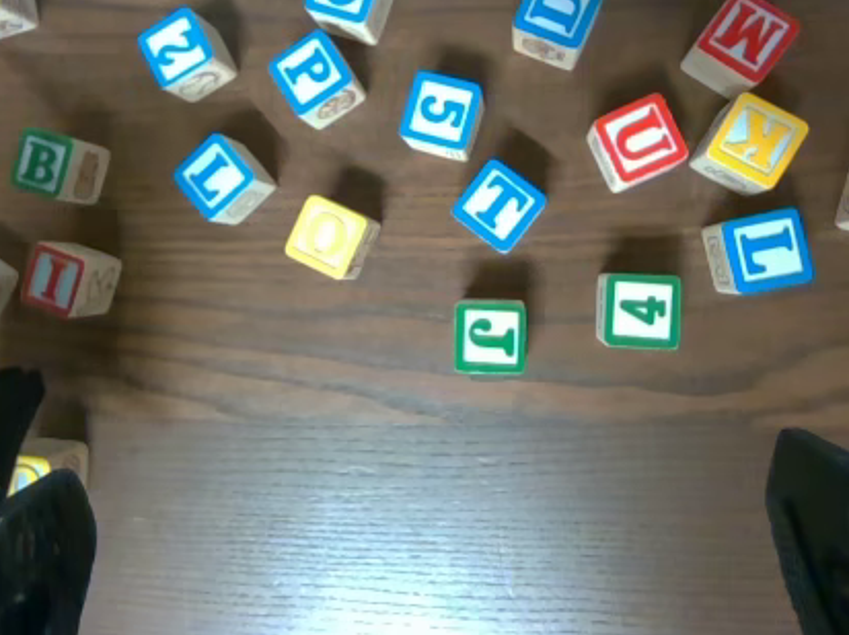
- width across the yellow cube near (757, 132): 3.3 centimetres
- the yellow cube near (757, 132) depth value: 27.0 centimetres
